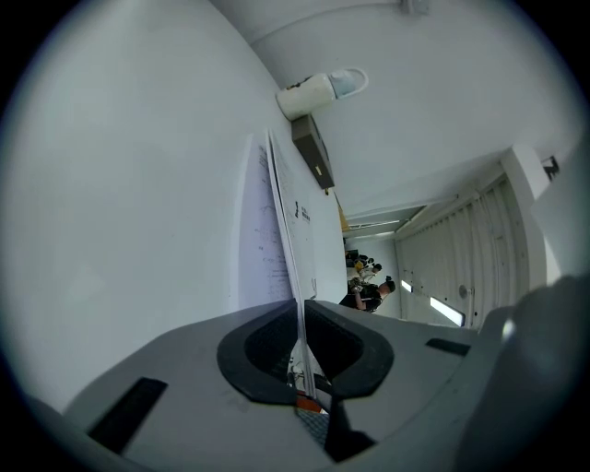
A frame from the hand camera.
Depth estimate for the point at (308,246), please.
=> 253mm.
how far away is the point at (370,242) from the point at (398,306)
=> Close to 2551mm.
Where along the depth axis is the point at (398,306), counting from the camera?
=> 3961mm, roughly.
Please tell me whether the point at (241,164) or the point at (279,266) is farther from the camera.
=> Farther: the point at (279,266)
